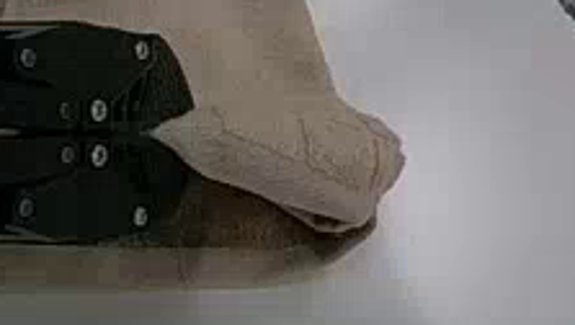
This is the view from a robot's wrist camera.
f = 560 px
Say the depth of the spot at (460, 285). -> Approx. 26.1 centimetres
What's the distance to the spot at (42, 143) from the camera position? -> Approx. 15.4 centimetres
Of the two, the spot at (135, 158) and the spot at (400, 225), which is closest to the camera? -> The spot at (135, 158)
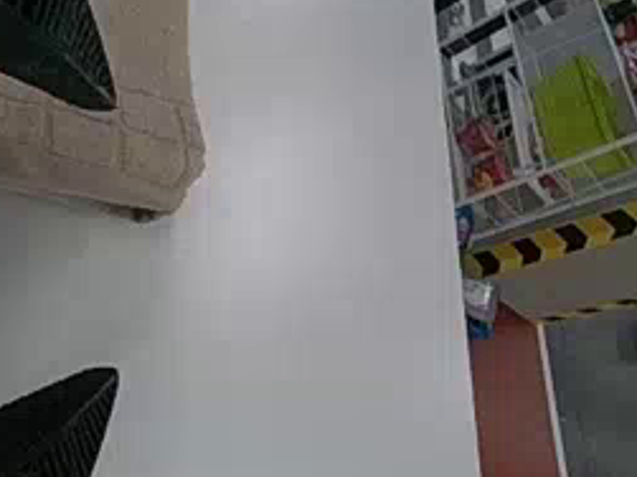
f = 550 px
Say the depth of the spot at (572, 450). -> Approx. 302.7 centimetres
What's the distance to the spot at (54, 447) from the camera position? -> Approx. 14.6 centimetres
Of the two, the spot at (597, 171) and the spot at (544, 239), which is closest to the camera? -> The spot at (597, 171)
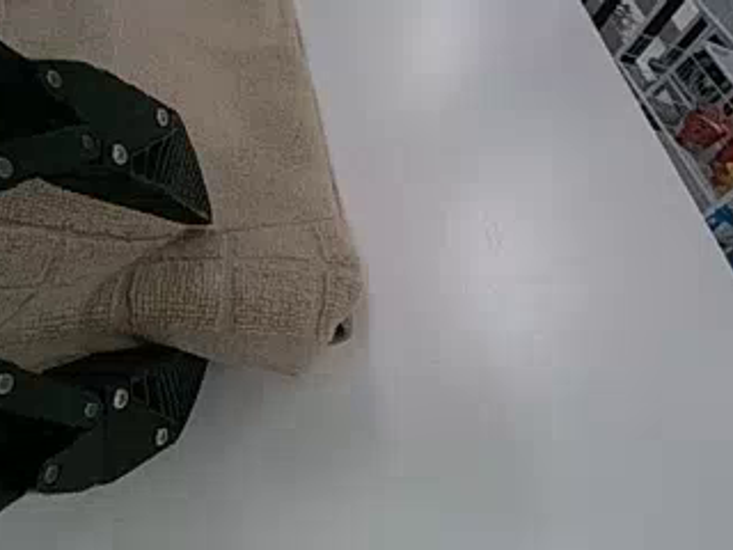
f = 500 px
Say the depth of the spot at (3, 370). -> Approx. 11.2 centimetres
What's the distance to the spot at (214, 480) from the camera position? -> Approx. 17.5 centimetres
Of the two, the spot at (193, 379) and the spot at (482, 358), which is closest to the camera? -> The spot at (193, 379)
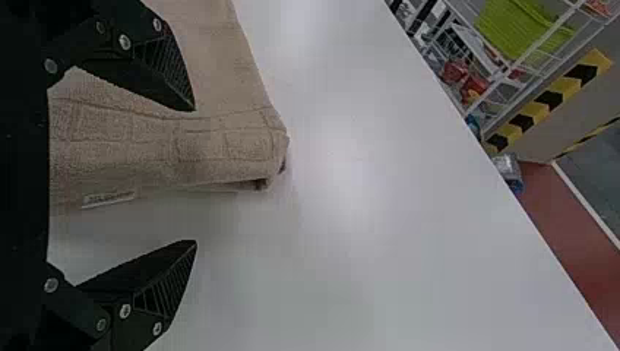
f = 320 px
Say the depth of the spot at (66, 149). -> Approx. 18.7 centimetres
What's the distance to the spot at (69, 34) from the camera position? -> Approx. 10.8 centimetres
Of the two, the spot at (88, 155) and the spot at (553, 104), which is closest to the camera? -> The spot at (88, 155)
